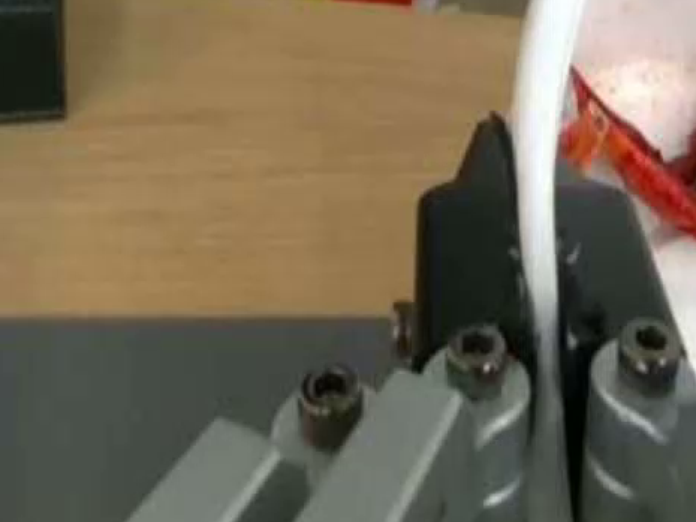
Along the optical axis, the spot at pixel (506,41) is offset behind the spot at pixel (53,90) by 14.4 cm.
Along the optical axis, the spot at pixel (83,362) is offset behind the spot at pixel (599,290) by 39.3 cm.
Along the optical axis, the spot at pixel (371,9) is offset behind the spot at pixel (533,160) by 56.9 cm.
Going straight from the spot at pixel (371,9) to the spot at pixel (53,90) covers 28.3 cm.
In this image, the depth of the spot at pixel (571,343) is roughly 10.6 cm.
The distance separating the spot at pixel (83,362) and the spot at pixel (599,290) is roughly 44.7 cm.
